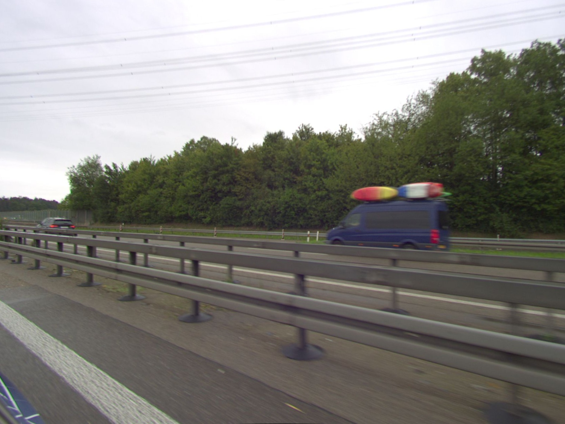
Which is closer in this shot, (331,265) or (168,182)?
(331,265)

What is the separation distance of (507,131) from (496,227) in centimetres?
2280

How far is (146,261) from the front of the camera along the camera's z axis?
10847 mm

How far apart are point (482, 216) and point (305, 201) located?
28.2m

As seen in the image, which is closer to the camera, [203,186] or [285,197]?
[285,197]

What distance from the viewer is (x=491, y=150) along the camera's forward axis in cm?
3333

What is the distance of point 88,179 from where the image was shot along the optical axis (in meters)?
71.6

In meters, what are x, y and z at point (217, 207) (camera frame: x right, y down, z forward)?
(-9.19, -0.65, 49.97)

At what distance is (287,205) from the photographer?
4340cm

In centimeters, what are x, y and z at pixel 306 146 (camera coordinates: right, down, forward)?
(350, -917, 5098)

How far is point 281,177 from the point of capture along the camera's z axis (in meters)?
45.4

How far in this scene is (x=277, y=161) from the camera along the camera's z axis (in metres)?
46.0

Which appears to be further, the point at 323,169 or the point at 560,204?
the point at 323,169

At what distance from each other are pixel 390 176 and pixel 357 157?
18.1 feet

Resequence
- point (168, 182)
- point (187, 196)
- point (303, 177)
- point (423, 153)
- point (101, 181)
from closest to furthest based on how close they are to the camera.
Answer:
point (423, 153) → point (303, 177) → point (187, 196) → point (168, 182) → point (101, 181)

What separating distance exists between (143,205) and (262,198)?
2364 cm

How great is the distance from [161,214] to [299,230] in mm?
25159

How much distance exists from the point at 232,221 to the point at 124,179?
29568 mm

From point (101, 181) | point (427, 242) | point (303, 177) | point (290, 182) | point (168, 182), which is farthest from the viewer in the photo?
point (101, 181)

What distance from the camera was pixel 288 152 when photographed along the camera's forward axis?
47.0 meters

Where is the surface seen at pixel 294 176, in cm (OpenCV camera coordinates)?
(160, -464, 4674)

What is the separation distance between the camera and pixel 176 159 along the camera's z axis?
6328cm

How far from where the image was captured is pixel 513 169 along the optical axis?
30314 mm
